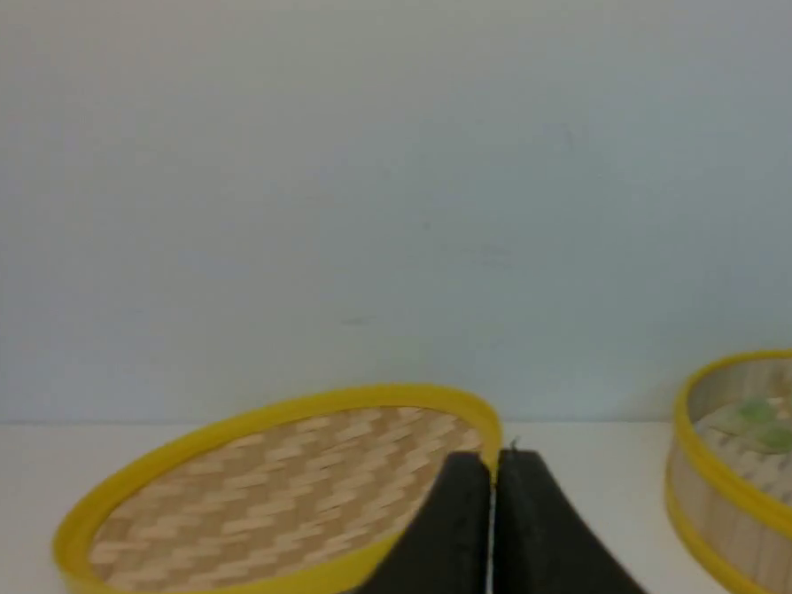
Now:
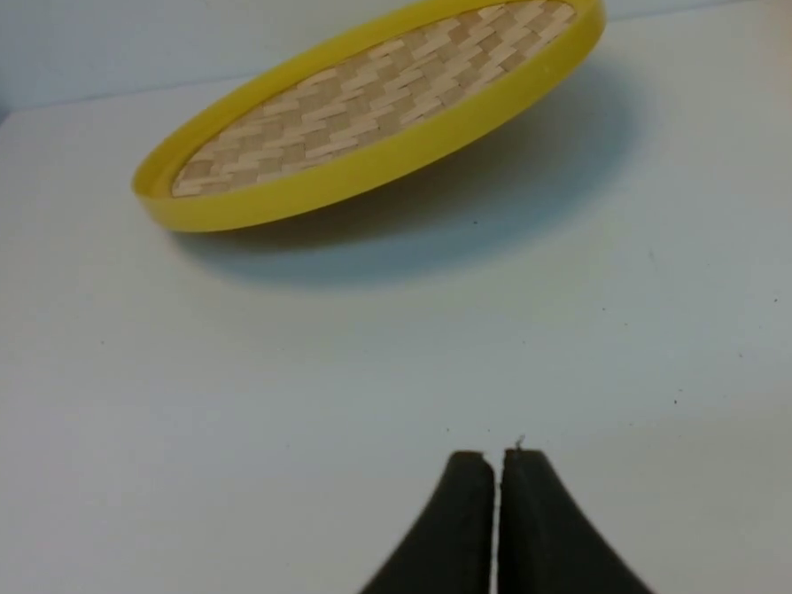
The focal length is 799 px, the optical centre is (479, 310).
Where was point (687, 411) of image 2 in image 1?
out of view
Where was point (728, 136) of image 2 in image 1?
hidden
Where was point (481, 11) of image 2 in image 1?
[401, 409]
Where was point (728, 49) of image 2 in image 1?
[609, 467]
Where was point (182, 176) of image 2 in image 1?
[99, 535]
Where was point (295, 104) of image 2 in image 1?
[219, 466]
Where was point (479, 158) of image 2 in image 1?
hidden
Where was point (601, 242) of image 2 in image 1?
out of view
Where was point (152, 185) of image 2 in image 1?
[69, 545]
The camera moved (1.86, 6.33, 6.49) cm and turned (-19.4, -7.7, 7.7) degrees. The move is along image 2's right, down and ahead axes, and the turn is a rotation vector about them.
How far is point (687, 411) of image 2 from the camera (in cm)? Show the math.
Match in image 1: out of view, so can't triangulate
Depth by eye ≈ 29.9 cm
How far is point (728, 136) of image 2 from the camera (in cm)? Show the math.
Match in image 1: hidden, so can't triangulate
Depth by eye ≈ 43.5 cm
